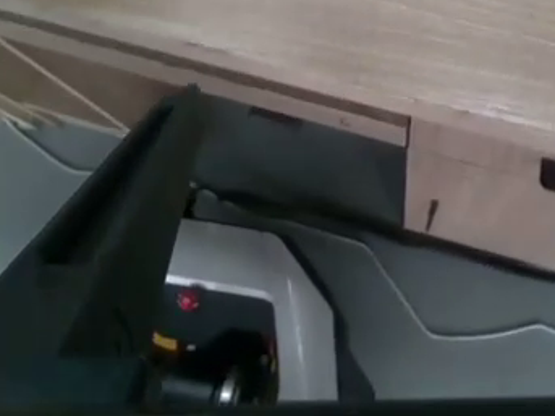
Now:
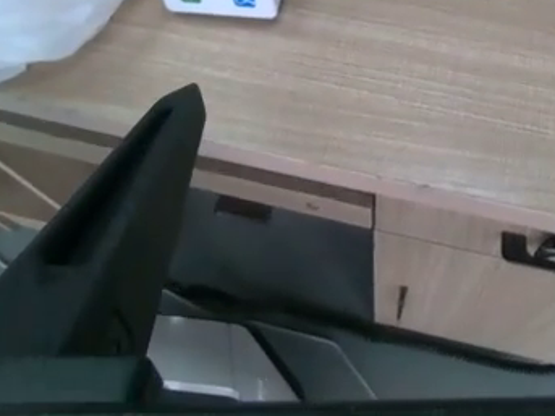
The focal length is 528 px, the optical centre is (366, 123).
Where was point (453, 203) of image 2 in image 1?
[494, 130]
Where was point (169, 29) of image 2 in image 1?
out of view
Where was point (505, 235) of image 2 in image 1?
[545, 162]
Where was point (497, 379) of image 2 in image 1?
[521, 287]
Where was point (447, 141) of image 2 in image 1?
[492, 64]
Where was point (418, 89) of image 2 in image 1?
[463, 5]
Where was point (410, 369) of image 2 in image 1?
[436, 274]
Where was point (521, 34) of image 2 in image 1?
out of view
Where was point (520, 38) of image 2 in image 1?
out of view
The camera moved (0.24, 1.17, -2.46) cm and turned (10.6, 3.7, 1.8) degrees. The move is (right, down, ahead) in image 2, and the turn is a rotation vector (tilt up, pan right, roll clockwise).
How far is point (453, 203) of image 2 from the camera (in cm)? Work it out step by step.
Match in image 1: (494, 130)
Lens distortion: small
Corrected for the turn = (494, 130) rotated by (-10.6, -3.7, -1.8) degrees = (462, 225)
Parallax in y = 225 - 203 = 22 px
Pixels from centre = 225 - 123 = 102 px
Depth = (focal length * move down - pixels from centre * move ahead) / parallax = (528 * 1.17 - 102 * (-2.46)) / 22 = (617.76 - (-250.92)) / 22 = 868.68 / 22 = 39.5 cm
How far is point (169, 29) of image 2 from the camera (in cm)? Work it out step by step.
Match in image 1: out of view, so can't triangulate
Estimated depth: about 44.1 cm
